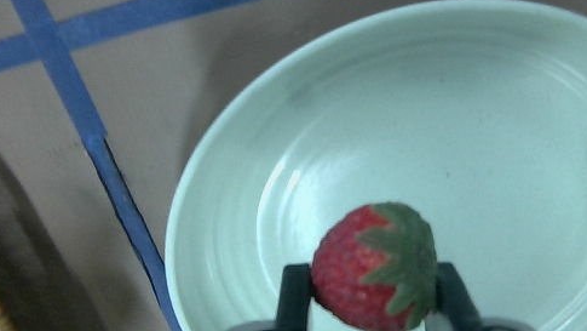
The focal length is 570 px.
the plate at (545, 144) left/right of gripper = right
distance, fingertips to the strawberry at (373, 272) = 1.3 inches
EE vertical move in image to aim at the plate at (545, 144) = up
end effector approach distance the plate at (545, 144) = 2.3 inches
